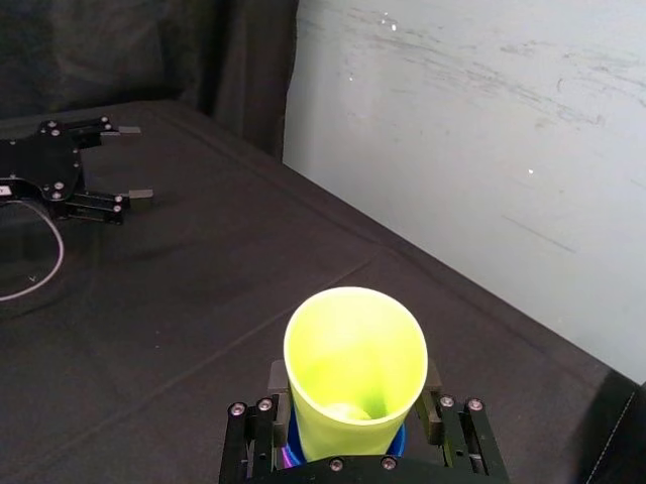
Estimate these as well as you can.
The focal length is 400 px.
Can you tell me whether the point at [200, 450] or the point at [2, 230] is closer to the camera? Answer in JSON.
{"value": "point at [200, 450]"}
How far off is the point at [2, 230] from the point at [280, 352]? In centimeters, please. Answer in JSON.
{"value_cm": 33.8}
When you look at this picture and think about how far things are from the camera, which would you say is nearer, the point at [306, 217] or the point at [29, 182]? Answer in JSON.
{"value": "point at [29, 182]"}
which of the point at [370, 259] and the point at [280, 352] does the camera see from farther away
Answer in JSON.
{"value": "point at [370, 259]"}
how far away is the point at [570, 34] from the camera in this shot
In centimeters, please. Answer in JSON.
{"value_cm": 51.4}
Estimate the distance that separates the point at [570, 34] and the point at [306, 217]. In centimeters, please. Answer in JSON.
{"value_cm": 42.0}
